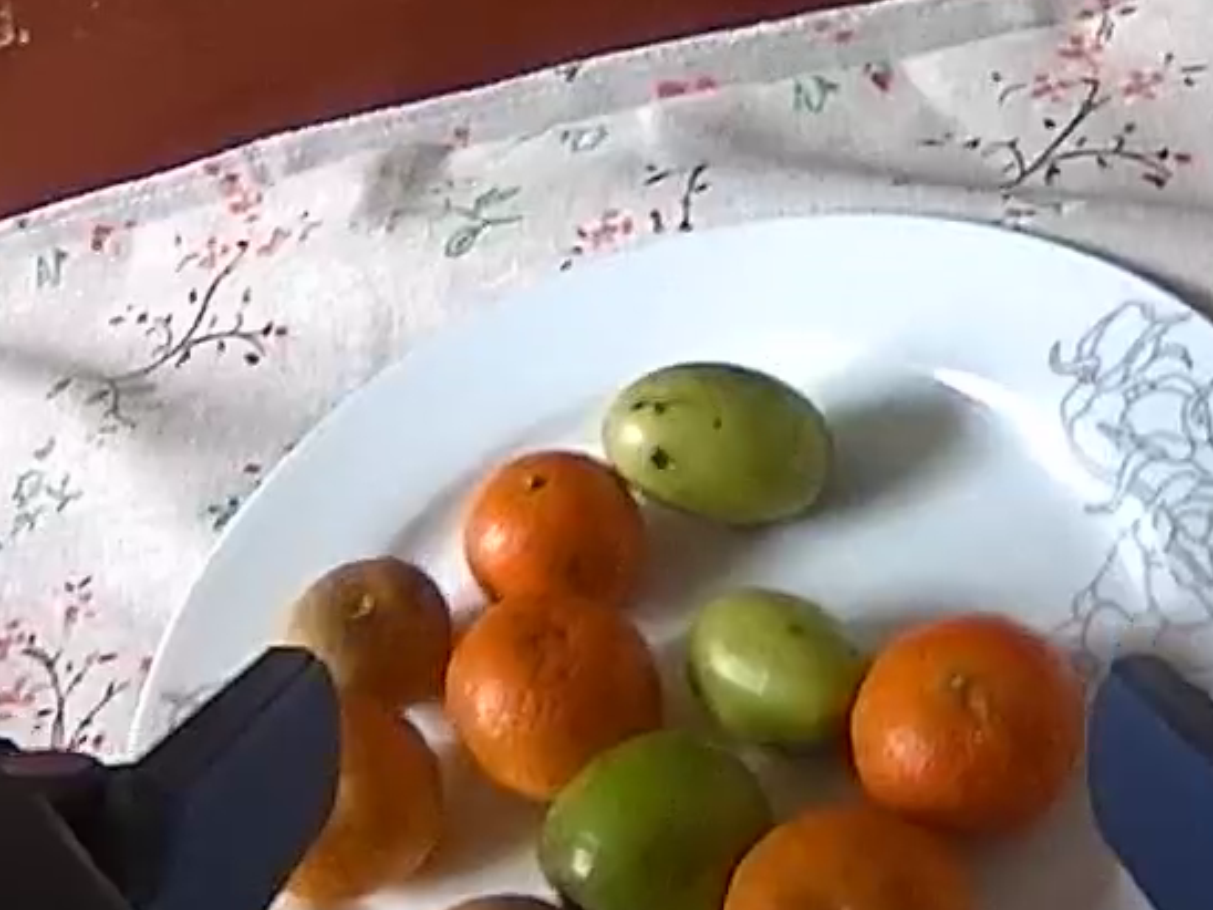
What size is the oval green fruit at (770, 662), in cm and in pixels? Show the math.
Actual span ≈ 2.3 cm
Edge pixels: (745, 741), (793, 596)
Span in pixels = sqrt((793 - 745)^2 + (741 - 596)^2) = 153 px
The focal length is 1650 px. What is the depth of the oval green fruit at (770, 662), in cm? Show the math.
Distance = focal length * actual span / span in pixels = 1650 * 2.3 / 153 = 24.8 cm
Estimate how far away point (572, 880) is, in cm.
21.7
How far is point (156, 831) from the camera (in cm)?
10.1
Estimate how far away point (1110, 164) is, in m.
0.33
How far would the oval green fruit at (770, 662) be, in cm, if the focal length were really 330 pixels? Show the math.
Distance = focal length * actual span / span in pixels = 330 * 2.3 / 153 = 5.0 cm
